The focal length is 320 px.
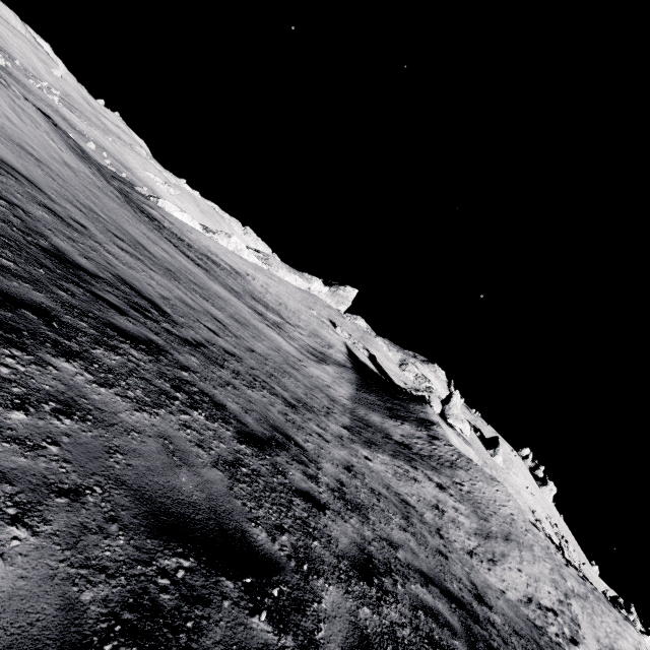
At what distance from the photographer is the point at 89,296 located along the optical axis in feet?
15.0

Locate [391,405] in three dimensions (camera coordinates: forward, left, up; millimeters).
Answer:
(21438, -4388, -5326)

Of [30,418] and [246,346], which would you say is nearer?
[30,418]

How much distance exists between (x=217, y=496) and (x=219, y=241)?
34.2m

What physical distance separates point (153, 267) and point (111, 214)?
3370mm

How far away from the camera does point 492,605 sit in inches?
301

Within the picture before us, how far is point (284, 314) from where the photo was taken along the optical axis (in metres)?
29.0

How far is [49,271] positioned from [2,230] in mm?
913

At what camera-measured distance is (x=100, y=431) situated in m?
2.32

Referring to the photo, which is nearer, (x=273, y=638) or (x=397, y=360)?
(x=273, y=638)

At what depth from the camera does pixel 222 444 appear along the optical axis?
376 centimetres

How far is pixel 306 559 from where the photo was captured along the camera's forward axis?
3.05m

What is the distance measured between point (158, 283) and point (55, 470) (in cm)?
781

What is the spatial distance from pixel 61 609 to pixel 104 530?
442mm

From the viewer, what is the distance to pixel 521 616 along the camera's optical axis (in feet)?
29.6

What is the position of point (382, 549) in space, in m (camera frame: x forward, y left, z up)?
(5.08, -0.90, -3.52)

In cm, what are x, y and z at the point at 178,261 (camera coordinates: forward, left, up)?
(1428, 645, 279)

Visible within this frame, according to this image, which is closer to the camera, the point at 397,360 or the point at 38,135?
the point at 38,135

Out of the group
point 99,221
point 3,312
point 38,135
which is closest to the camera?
point 3,312

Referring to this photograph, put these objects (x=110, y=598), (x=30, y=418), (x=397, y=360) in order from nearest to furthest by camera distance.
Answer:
(x=110, y=598), (x=30, y=418), (x=397, y=360)

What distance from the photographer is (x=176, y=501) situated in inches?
91.4

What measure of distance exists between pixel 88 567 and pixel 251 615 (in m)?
1.04

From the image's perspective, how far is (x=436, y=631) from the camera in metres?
4.01
